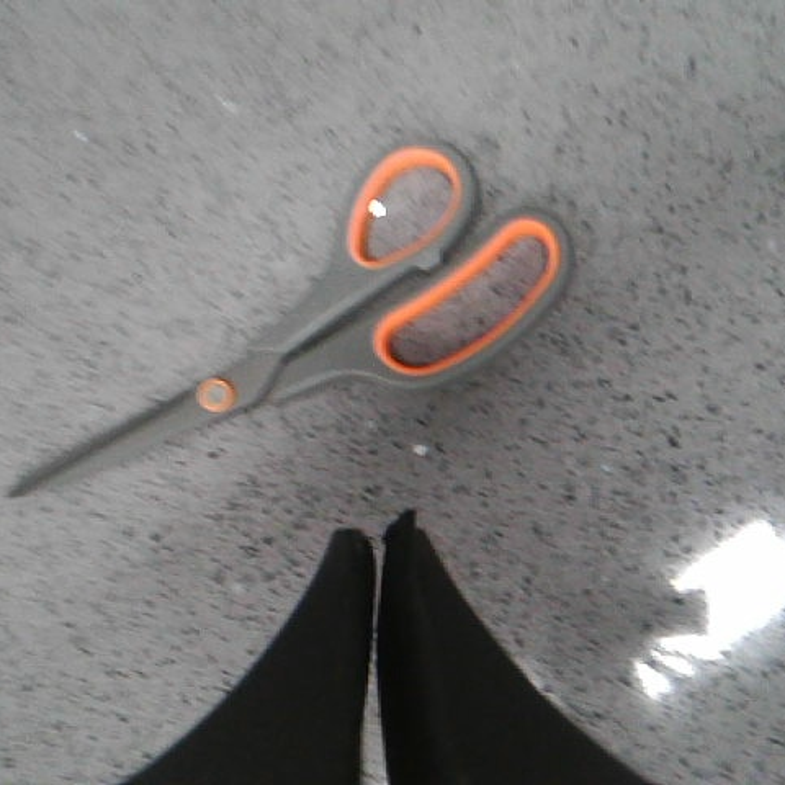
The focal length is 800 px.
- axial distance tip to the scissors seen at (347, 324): 5.8 inches.
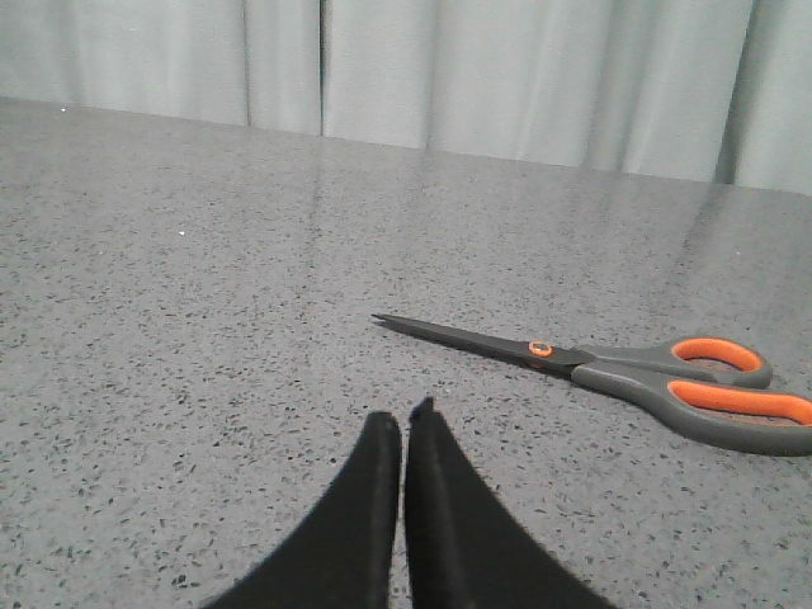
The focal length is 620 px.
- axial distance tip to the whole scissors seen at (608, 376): 5.6 inches.
